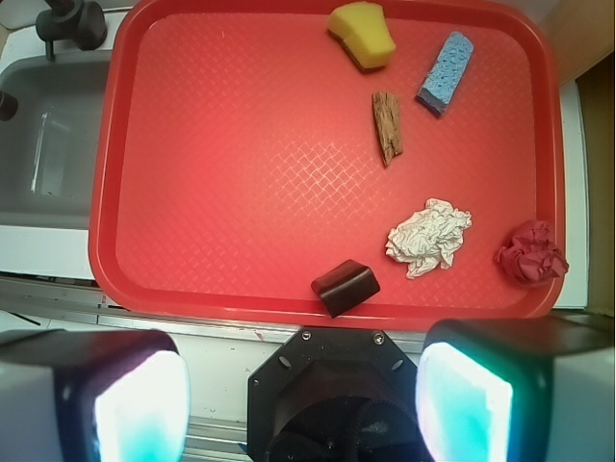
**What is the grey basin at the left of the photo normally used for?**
Washing things

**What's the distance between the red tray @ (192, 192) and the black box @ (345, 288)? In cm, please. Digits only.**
16.0

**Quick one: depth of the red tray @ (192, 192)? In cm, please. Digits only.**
28.6

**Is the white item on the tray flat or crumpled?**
Crumpled

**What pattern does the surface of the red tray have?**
A fine crosshatch texture

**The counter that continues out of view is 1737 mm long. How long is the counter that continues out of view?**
The counter is 1737 mm long.

